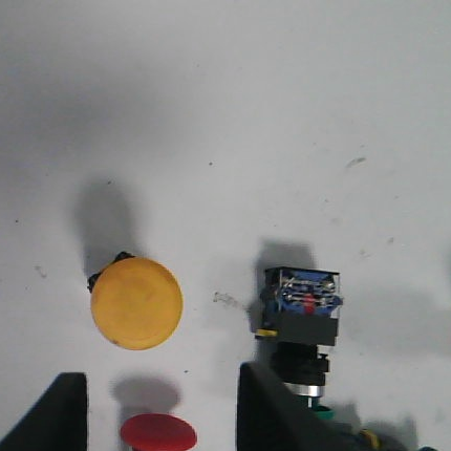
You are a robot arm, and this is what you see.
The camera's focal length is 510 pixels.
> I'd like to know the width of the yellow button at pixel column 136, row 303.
approximately 4.0 centimeters
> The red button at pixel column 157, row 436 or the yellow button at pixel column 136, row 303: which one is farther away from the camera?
the red button
